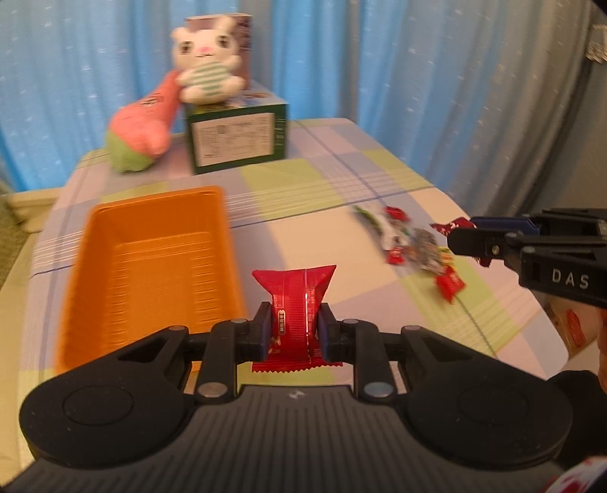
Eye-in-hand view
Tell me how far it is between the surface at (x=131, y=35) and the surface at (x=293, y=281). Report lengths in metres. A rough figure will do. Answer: 0.91 metres
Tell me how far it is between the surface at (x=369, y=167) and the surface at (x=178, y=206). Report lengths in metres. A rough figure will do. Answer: 0.41 metres
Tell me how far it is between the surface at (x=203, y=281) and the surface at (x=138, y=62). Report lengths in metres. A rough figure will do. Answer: 0.77 metres
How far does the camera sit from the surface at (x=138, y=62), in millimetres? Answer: 658 millimetres
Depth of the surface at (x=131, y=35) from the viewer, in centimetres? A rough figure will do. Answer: 58 centimetres
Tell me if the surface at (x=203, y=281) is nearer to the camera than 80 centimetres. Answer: Yes
